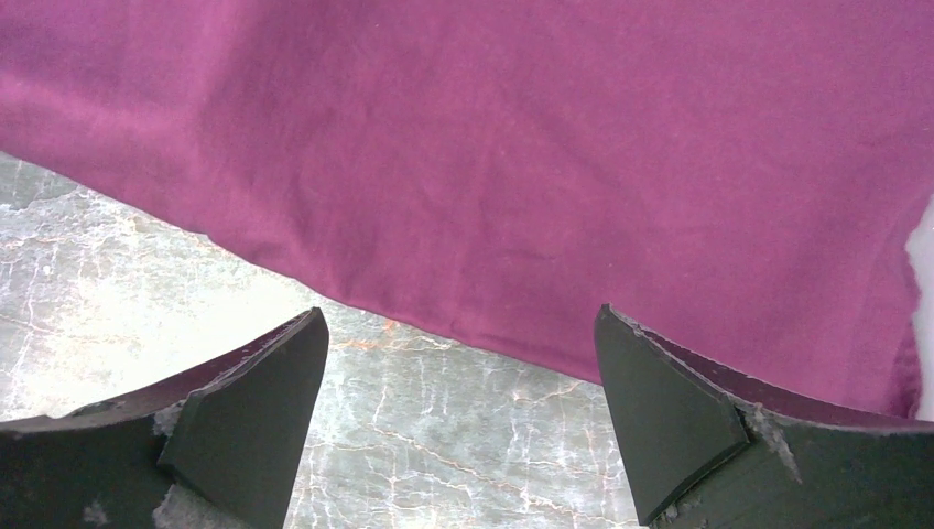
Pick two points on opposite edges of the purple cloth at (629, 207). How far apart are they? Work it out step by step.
Actual span ~ 44.9 cm
Edge pixels: (140, 207), (923, 207)
Apparent span = 923 - 140 = 783 px
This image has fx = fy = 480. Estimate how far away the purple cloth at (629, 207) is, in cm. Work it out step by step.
Depth = focal length * actual span / apparent span = 480 * 44.9 / 783 = 27.5 cm
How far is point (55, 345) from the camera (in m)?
0.27
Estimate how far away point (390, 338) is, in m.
0.28
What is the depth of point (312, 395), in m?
0.13
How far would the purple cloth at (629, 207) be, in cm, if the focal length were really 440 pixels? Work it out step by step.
Depth = focal length * actual span / apparent span = 440 * 44.9 / 783 = 25.2 cm
